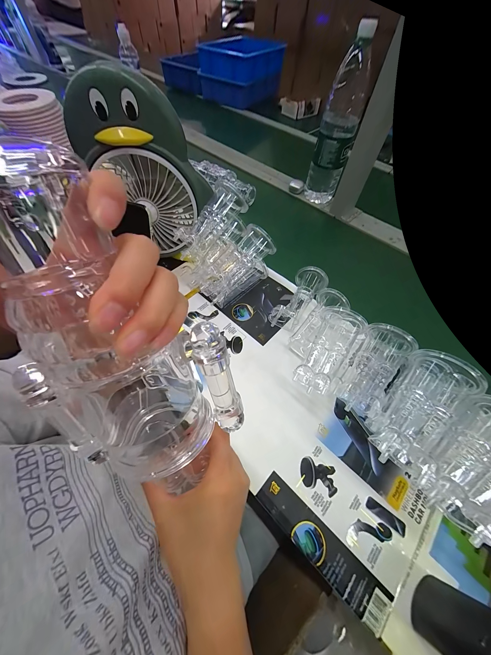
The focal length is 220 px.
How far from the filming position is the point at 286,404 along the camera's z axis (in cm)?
36.0

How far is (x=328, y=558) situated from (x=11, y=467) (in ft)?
1.15

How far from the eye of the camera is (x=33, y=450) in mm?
192

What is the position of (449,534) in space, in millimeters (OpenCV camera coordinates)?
(260, 264, 285)

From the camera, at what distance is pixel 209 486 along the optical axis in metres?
0.18

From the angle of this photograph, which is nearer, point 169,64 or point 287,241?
point 287,241

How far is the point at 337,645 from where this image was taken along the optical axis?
1.276 feet

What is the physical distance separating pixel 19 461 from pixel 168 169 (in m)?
0.42

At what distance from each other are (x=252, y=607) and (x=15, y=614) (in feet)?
1.37

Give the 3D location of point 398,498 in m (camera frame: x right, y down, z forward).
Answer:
(0.211, 0.235, 0.307)

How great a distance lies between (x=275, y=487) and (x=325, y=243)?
2.292ft

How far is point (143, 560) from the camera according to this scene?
0.20m

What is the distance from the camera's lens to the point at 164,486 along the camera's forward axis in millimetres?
193

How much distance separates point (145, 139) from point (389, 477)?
2.019 ft

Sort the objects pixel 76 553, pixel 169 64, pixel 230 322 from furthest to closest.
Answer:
1. pixel 169 64
2. pixel 230 322
3. pixel 76 553

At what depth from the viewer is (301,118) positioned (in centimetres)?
99.5

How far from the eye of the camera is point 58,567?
0.16m

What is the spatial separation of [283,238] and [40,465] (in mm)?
791

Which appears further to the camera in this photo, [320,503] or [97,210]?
[320,503]

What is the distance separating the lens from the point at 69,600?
0.16 metres

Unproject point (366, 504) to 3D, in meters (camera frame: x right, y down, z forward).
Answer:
(0.163, 0.239, 0.301)

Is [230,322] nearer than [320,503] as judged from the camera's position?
No

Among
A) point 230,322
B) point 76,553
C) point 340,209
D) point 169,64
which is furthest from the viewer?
point 169,64
